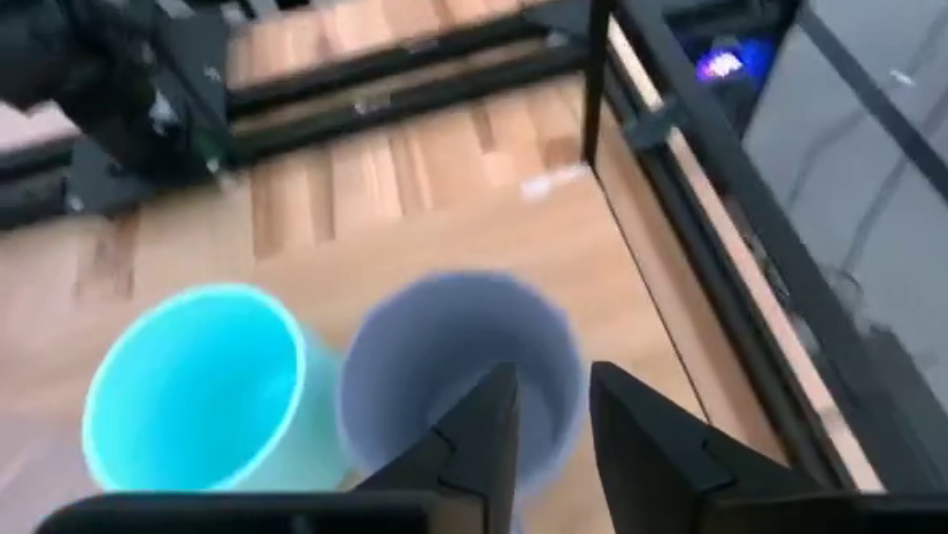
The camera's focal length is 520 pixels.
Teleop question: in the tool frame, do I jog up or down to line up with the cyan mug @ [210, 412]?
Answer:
Down
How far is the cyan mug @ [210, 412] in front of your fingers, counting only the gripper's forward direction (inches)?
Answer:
4.2 in
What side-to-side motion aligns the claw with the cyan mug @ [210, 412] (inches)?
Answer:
Left 5.8 in
